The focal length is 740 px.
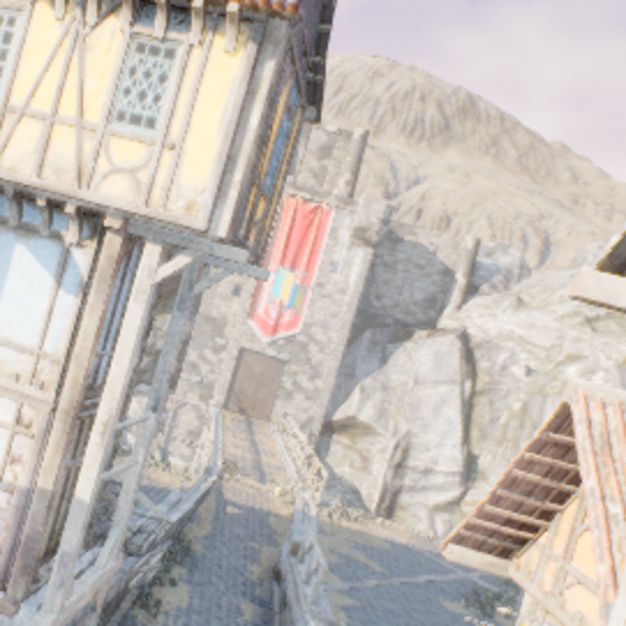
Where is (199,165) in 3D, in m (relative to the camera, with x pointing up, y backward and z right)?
(2.01, -9.97, -1.58)

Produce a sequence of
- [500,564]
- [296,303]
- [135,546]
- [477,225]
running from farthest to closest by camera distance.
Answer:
[477,225] → [135,546] → [296,303] → [500,564]

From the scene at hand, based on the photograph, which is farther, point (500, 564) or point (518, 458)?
point (500, 564)

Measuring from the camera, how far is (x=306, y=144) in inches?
2000

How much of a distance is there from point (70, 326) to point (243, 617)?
11.4 meters

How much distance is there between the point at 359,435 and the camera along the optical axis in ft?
151

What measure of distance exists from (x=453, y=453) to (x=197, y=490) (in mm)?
22871

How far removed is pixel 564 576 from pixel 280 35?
320 inches

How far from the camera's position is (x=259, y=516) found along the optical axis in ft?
82.1

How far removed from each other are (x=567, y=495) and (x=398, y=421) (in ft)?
114

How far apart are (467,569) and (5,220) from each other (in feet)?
67.2

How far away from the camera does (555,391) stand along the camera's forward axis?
143 feet

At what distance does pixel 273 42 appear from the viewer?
1009 centimetres

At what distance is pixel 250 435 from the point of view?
38.4m

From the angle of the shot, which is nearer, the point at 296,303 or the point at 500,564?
the point at 500,564

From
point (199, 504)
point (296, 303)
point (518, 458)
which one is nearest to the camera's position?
point (518, 458)

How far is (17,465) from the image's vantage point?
1050 centimetres

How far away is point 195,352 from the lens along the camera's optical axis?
1761 inches

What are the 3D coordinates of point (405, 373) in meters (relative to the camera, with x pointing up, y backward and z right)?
(-3.68, -47.13, 5.15)

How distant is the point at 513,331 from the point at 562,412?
38.1 metres

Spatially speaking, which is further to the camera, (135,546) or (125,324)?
(135,546)

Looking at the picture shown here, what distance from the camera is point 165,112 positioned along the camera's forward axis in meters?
10.0

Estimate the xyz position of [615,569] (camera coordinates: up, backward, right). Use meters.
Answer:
(-2.67, -8.46, 3.02)
